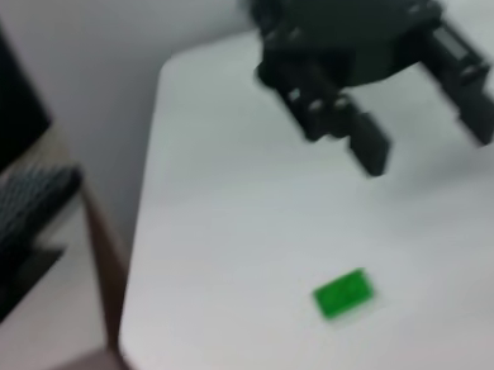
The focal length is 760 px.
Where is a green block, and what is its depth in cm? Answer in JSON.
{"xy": [341, 293], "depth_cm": 41.2}
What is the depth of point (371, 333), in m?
0.394
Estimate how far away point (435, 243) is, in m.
0.436
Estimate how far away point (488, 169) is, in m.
0.478
